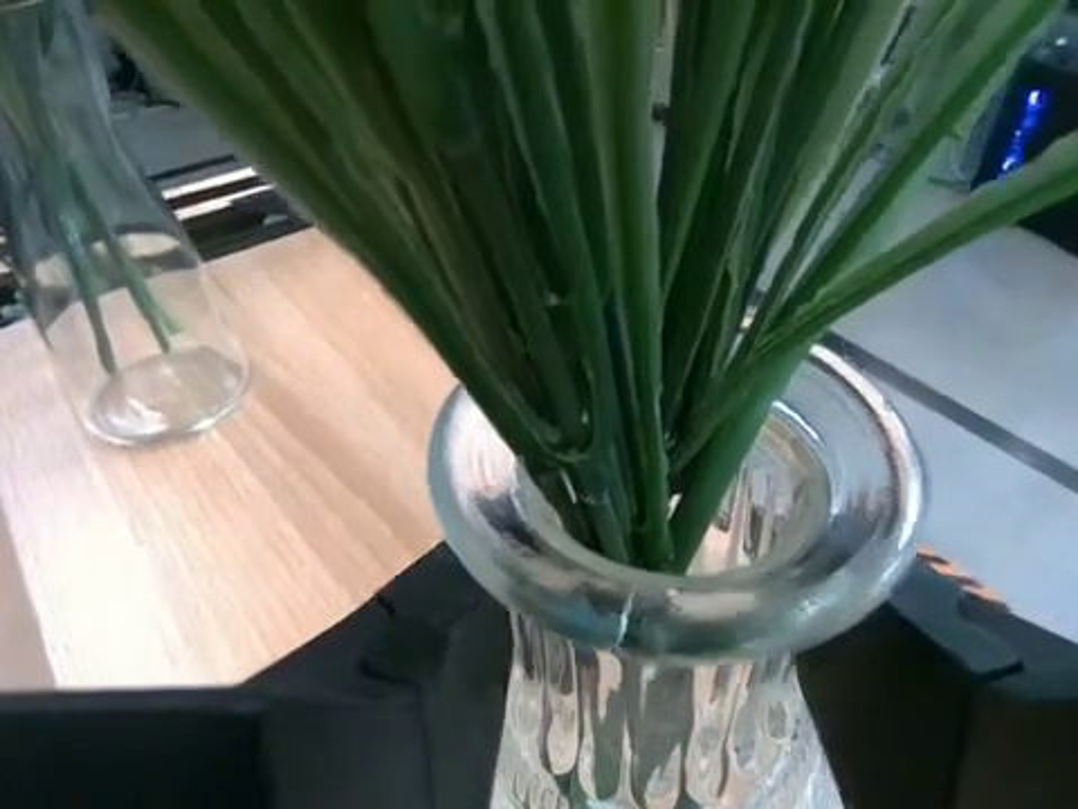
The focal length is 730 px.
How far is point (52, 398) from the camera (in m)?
0.26
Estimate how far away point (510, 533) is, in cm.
7.3
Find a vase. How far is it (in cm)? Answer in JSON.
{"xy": [113, 284], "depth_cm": 22.1}
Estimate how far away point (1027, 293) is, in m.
2.19
